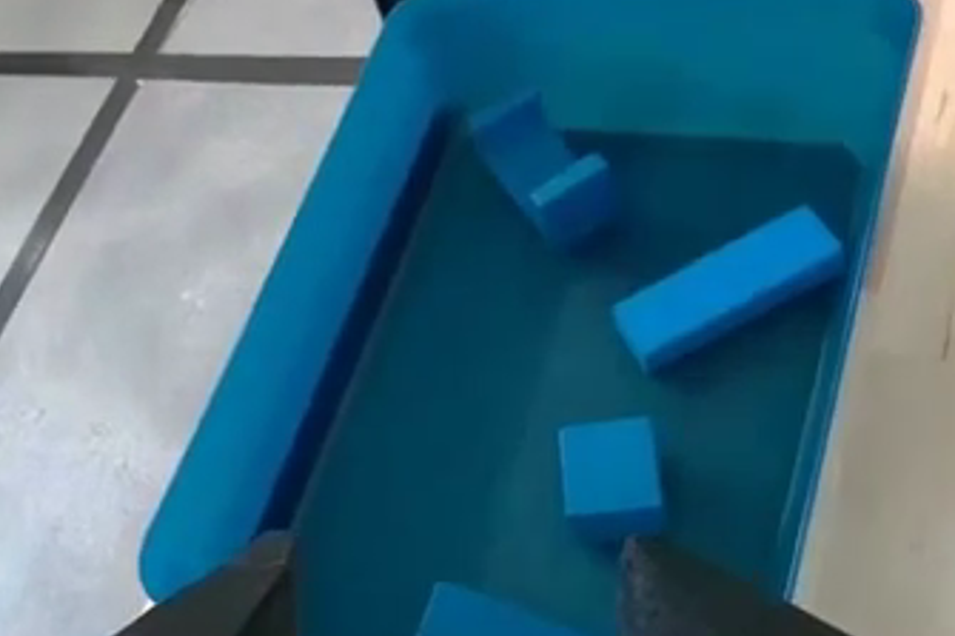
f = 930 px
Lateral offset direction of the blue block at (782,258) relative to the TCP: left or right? Right.
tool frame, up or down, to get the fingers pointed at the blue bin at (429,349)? Down.
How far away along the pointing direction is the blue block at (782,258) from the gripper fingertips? 21.3 centimetres.
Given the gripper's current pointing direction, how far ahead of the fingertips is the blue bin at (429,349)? 25.3 centimetres.
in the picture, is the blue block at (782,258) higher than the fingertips Yes.
